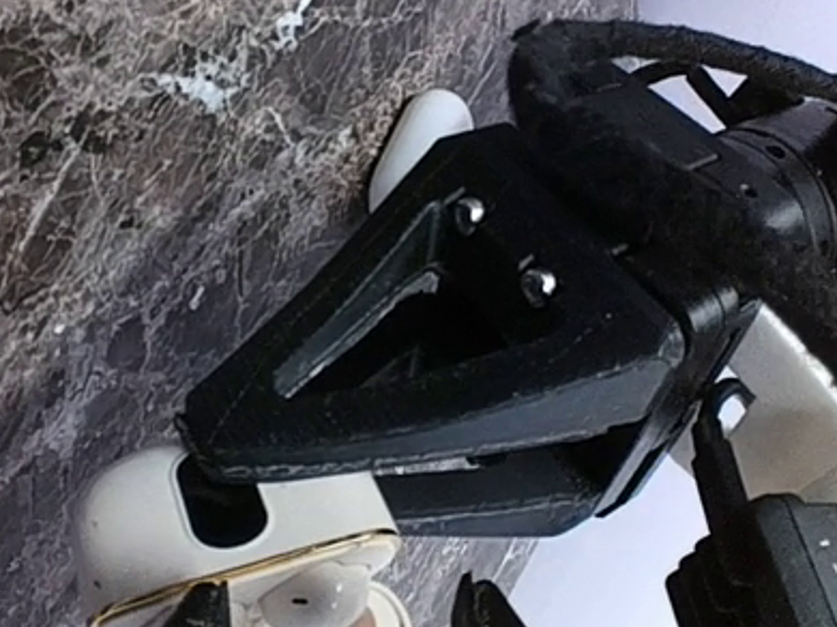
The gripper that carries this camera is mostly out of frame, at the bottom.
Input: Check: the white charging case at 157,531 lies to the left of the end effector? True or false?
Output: True.
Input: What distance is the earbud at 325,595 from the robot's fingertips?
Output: Around 1.5cm to the earbud at 325,595.
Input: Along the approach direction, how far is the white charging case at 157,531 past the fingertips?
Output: Around 1.3cm to go.
